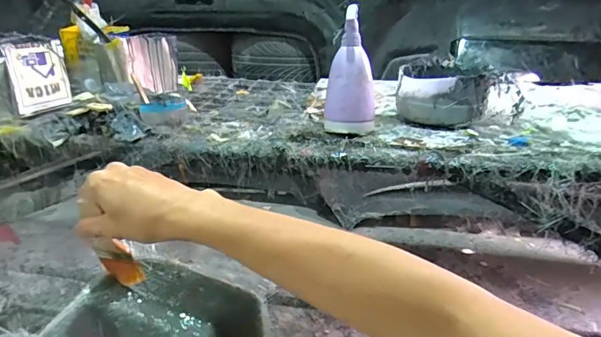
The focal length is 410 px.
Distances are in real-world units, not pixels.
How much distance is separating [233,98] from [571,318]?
1.250 meters

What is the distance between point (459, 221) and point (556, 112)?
961 mm

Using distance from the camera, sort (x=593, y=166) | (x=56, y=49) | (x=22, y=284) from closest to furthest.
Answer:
1. (x=593, y=166)
2. (x=56, y=49)
3. (x=22, y=284)

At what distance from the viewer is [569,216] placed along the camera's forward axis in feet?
1.946

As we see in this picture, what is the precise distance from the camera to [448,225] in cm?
176.4

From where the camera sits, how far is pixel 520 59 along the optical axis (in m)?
1.591

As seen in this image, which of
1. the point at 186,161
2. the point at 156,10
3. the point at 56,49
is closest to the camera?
the point at 186,161

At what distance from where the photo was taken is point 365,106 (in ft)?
2.188

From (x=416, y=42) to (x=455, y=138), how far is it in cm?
110.4

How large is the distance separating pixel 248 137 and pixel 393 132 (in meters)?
0.250

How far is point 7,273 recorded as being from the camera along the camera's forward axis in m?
1.468

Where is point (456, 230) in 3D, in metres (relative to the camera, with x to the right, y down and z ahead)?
(0.664, 0.262, 1.756)

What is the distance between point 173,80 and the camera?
1.015 m

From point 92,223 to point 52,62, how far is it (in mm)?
634

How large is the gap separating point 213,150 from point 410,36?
49.70 inches

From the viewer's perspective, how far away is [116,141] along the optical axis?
27.06 inches

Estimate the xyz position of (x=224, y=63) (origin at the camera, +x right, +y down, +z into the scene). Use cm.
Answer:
(-38.5, -53.4, 209.5)

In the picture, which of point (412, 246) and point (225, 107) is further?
point (412, 246)

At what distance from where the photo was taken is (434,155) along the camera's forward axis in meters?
0.630

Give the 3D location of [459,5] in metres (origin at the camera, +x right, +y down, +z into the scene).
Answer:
(0.602, -0.617, 1.563)

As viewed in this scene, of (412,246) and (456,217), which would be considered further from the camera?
(456,217)

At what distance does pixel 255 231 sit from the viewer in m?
0.322

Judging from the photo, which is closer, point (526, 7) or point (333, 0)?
point (526, 7)
